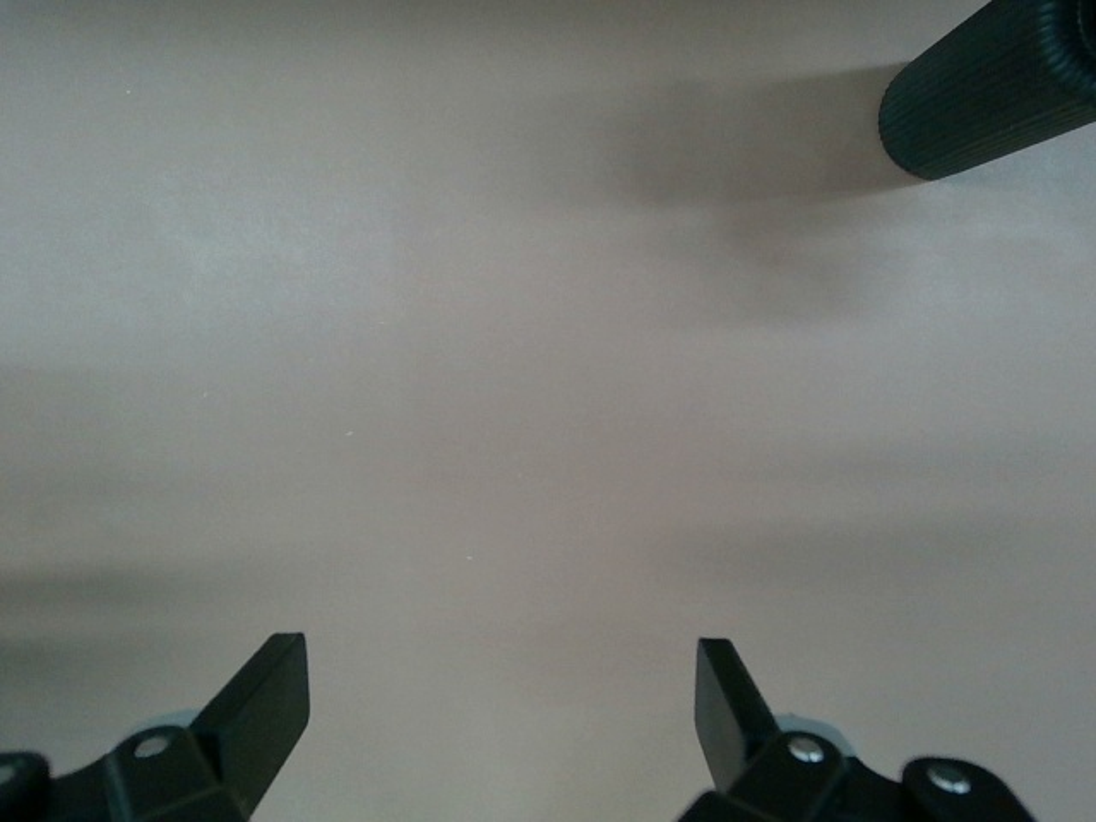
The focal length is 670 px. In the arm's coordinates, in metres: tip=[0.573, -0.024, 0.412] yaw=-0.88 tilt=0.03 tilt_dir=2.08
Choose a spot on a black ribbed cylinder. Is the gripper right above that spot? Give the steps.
Black ribbed cylinder: pixel (1006, 84)
Where the gripper would land: (549, 430)
Offset right in the image ≈ 0.271 m
Offset up in the image ≈ 0.222 m
Image right, in the arm's axes = (cos(yaw), sin(yaw)) = (cos(-0.88), sin(-0.88)) = (0.637, -0.771)
Image up, in the arm's axes = (-sin(yaw), cos(yaw)) = (0.771, 0.637)
Move = offset right * image right + offset up * image up = 0.271 * (0.637, -0.771) + 0.222 * (0.771, 0.637) = (0.344, -0.068) m
Goal = tip + move = (0.573, -0.024) + (0.344, -0.068) = (0.917, -0.092) m
Length of the move = sqrt(0.344^2 + (-0.068)^2) = 0.351 m
Lined up (within 0.02 m)? 0.351 >= 0.02, so no
